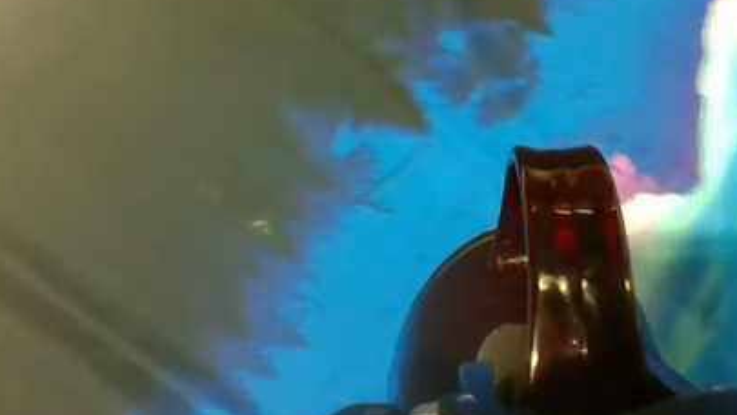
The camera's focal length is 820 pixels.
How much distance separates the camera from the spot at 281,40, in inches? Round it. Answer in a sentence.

The depth of the spot at 281,40 is 19in.

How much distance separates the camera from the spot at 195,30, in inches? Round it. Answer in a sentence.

The depth of the spot at 195,30 is 19in.

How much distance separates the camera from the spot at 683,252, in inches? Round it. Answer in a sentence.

The depth of the spot at 683,252 is 19in.

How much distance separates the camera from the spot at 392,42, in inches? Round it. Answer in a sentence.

The depth of the spot at 392,42 is 19in.

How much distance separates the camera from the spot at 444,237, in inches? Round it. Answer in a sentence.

The depth of the spot at 444,237 is 19in.

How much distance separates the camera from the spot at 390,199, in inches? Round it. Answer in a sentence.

The depth of the spot at 390,199 is 19in.

